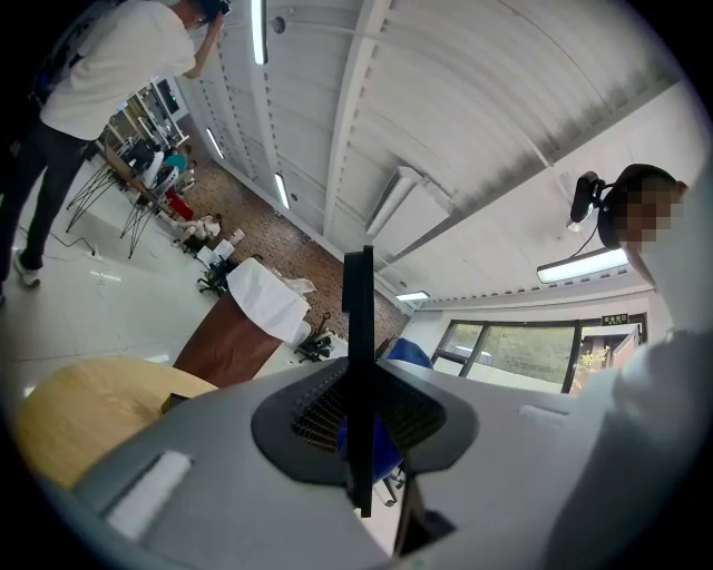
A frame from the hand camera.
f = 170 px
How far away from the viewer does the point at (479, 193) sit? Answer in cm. 145.2 centimeters
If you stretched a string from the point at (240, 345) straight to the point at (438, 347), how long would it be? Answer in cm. 374.6 centimeters
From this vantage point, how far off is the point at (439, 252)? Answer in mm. 2607 millimeters
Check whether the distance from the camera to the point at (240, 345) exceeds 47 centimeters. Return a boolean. true
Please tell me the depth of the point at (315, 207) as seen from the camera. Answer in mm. 3808 millimeters
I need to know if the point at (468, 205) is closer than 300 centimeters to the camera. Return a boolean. true
